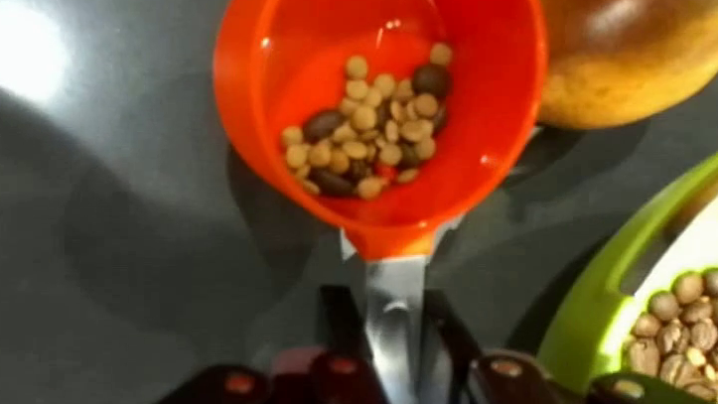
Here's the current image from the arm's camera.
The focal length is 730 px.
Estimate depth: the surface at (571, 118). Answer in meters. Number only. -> 0.189
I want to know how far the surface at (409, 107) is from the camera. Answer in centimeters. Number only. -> 17.8
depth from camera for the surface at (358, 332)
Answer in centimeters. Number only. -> 14.5
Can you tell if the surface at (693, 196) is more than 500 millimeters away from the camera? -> no
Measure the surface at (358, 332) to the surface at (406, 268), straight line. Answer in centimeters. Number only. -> 2.1
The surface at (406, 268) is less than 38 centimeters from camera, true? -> yes
